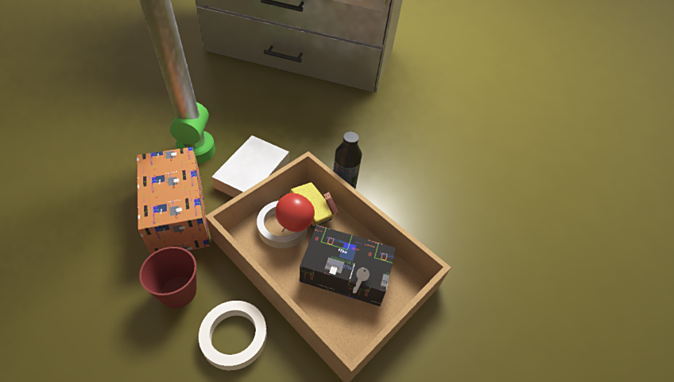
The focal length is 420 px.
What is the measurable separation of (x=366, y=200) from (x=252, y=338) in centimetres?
33.0

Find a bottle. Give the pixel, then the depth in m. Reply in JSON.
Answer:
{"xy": [348, 159], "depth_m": 0.853}

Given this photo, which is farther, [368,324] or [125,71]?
[125,71]

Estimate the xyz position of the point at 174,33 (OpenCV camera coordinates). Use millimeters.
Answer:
(-285, -276, 738)

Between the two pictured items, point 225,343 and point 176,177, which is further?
point 176,177

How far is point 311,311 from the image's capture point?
758 millimetres

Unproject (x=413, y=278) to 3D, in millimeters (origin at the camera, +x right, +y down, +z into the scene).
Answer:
(149, 171, 817)

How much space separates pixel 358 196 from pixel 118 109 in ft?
2.16

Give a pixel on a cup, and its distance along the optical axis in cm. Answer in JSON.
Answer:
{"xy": [170, 276], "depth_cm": 76.8}

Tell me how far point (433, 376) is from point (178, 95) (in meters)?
0.70

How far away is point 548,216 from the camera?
3.111 ft

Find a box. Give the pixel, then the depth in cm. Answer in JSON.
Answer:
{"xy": [342, 263], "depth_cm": 75.7}

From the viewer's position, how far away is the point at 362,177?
975 millimetres

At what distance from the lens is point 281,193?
916 mm

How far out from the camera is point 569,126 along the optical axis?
1157mm

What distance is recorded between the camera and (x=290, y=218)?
771 millimetres

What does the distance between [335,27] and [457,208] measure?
537 millimetres

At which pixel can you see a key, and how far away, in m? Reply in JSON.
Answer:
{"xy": [361, 277], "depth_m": 0.731}

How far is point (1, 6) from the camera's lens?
129.1 cm

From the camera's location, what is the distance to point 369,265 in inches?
29.87

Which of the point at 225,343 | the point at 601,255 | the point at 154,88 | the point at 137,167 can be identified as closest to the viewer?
the point at 225,343
